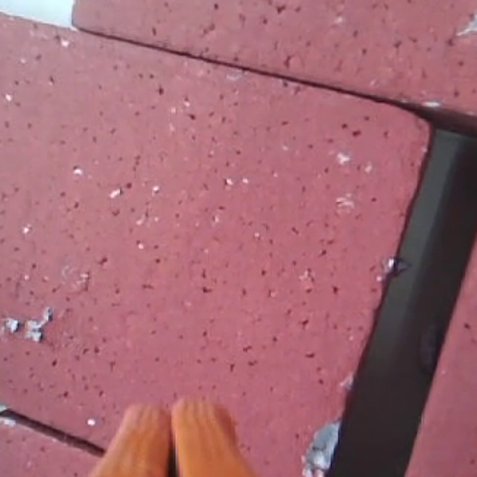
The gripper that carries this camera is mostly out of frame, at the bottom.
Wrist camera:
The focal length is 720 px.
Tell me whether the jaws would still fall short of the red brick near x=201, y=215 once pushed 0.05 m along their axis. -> yep
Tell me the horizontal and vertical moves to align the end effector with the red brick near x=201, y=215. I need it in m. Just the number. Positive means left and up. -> [-0.008, +0.013]
